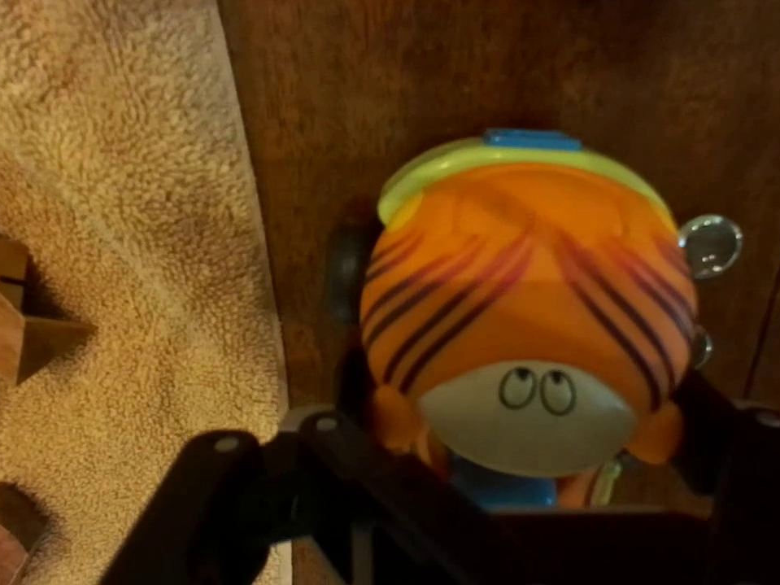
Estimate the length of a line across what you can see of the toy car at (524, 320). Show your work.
Actual size ≈ 8.6 cm
Edge pixels: (350, 228), (670, 398)
Size in the image = sqrt((670 - 350)^2 + (398 - 228)^2) = 362 px
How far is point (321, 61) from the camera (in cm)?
16.0
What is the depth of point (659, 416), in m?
0.136
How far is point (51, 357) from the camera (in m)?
0.185
